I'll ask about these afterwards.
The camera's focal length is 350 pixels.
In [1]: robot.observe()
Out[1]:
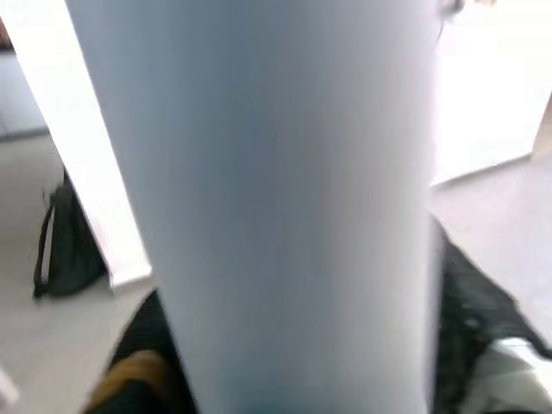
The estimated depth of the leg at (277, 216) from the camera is 0.05 m.
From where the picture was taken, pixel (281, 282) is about 0.06 m away.
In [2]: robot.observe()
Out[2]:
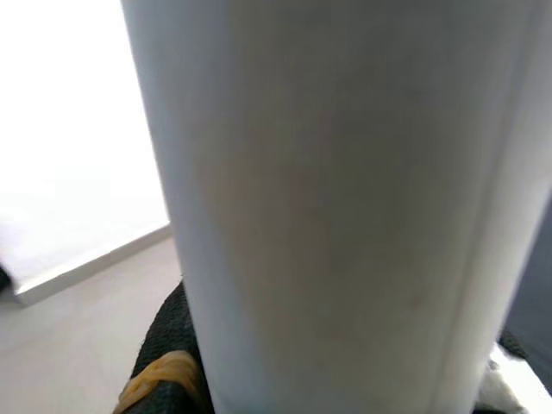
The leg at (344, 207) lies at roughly 0.05 m from the camera.
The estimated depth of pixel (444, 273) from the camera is 0.05 m.
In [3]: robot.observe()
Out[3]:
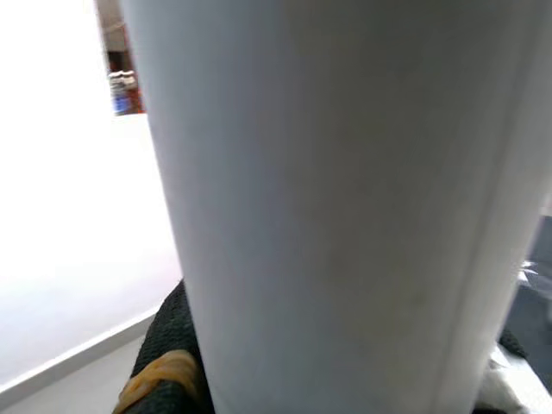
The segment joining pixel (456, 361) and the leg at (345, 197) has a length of 0.04 m.
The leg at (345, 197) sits 0.05 m from the camera.
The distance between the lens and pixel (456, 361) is 0.06 m.
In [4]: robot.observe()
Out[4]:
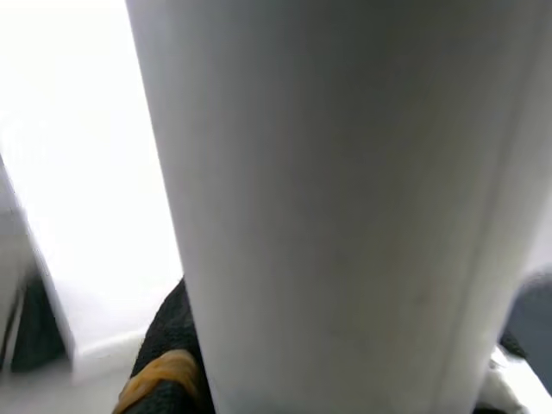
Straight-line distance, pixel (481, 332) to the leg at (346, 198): 0.04 m.
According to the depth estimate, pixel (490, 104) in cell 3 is 0.04 m from the camera.
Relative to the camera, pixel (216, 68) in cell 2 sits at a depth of 0.04 m.
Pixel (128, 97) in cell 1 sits 0.05 m from the camera.
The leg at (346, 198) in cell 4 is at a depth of 0.05 m.
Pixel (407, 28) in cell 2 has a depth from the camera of 0.04 m.
